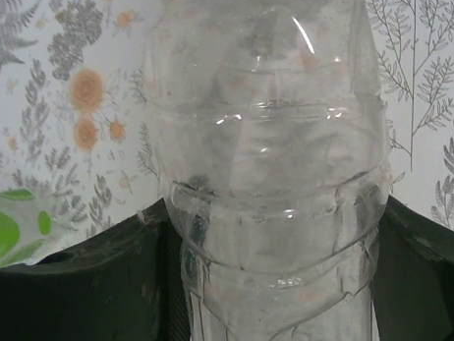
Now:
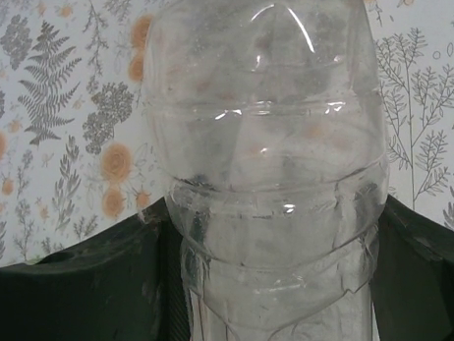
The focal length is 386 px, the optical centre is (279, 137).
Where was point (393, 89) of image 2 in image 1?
[397, 9]
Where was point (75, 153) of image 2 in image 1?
[41, 79]
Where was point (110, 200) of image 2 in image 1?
[82, 131]
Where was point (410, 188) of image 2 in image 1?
[409, 122]
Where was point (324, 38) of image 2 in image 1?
moved
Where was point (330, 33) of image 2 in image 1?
moved
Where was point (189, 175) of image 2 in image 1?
moved
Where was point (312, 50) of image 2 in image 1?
moved
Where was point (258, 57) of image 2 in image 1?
moved
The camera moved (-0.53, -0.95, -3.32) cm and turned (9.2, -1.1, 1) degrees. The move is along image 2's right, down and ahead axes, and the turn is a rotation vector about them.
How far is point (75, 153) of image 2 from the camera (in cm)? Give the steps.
Match in image 1: (41, 79)
Lens distortion: small
Corrected for the turn = (41, 79) rotated by (-9.2, 1.1, -1) degrees = (53, 146)
Shift in x = 53 − 75 = -22 px
Pixels from centre = 53 − 279 = -226 px
Depth = (focal length × move right − pixels from centre × move ahead) ÷ shift = (386 × (-0.53) − (-226) × (-3.32)) ÷ (-22) = (-204.58 − 750.32) ÷ (-22) = -954.9 ÷ (-22) = 43.4 cm
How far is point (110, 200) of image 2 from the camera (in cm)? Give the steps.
Match in image 1: (82, 131)
Lens distortion: small
Corrected for the turn = (82, 131) rotated by (-9.2, 1.1, -1) degrees = (90, 197)
Shift in x = 90 − 110 = -20 px
Pixels from centre = 90 − 279 = -189 px
Depth = (focal length × move right − pixels from centre × move ahead) ÷ shift = (386 × (-0.53) − (-189) × (-3.32)) ÷ (-20) = (-204.58 − 627.48) ÷ (-20) = -832.06 ÷ (-20) = 41.6 cm
